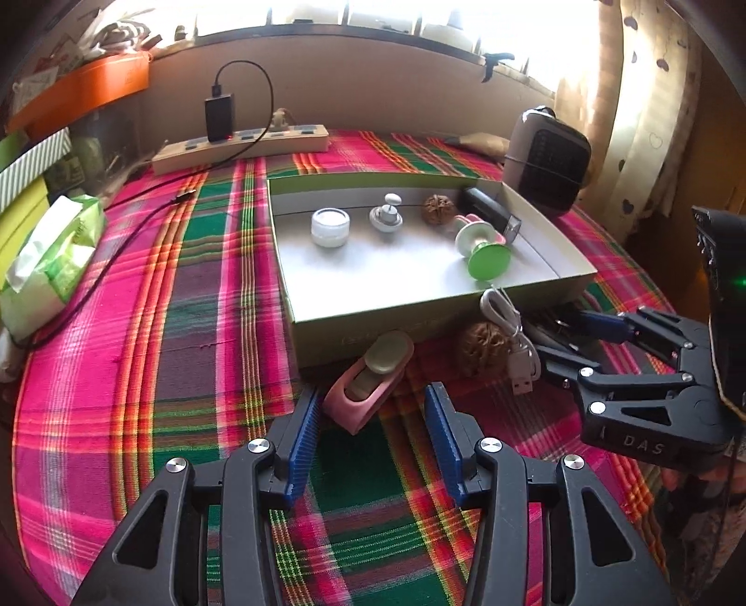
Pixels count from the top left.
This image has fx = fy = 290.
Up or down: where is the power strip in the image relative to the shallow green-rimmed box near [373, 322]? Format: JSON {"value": "up"}
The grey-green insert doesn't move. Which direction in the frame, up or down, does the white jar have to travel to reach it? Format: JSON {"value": "down"}
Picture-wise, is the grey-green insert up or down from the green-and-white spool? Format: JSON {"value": "down"}
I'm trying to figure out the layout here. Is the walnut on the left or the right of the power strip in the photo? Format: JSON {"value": "right"}
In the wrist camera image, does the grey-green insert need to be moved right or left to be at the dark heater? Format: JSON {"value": "right"}
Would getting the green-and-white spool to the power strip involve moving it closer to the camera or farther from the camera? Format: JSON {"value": "farther"}
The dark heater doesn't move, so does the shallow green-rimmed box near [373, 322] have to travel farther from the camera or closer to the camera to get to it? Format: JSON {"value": "farther"}
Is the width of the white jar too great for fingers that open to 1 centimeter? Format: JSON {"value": true}
